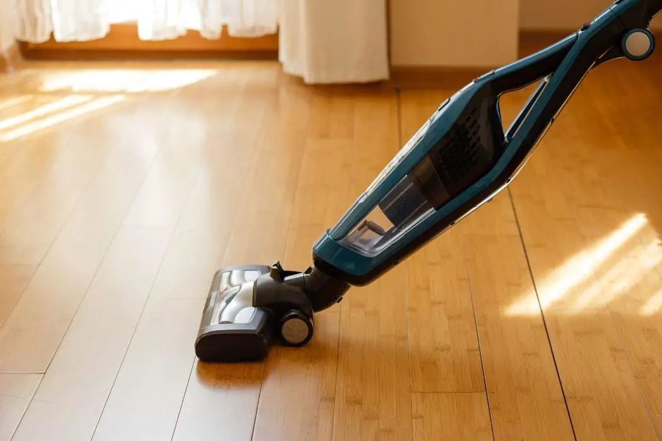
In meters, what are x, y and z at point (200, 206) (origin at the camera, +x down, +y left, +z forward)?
(-0.04, 0.34, 2.29)

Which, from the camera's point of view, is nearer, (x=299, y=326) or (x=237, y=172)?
(x=299, y=326)

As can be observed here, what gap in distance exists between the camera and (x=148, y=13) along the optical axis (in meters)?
3.25

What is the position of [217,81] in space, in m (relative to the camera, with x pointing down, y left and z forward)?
(-0.51, 0.42, 3.23)

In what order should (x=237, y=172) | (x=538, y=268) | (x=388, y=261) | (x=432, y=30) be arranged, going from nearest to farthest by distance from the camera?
1. (x=388, y=261)
2. (x=538, y=268)
3. (x=237, y=172)
4. (x=432, y=30)

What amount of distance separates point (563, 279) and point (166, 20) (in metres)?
1.95

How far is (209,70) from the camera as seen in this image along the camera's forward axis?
3.35m

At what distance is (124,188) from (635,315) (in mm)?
1368

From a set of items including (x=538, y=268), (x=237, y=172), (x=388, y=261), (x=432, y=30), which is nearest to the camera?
(x=388, y=261)

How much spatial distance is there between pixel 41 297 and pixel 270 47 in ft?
5.96

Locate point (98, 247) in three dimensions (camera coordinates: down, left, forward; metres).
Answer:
(0.06, 0.56, 2.08)

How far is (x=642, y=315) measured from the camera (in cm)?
176

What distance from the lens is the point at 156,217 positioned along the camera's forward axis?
7.31 ft

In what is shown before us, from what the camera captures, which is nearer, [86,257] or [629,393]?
[629,393]

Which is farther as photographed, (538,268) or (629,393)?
(538,268)

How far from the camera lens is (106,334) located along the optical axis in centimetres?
175

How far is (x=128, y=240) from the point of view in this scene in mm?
2115

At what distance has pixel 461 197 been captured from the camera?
1.45m

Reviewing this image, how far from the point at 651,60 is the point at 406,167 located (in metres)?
2.22

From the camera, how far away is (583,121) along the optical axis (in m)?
2.78

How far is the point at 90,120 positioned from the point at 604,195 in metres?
1.64

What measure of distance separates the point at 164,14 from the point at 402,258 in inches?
80.4

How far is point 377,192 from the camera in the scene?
150cm
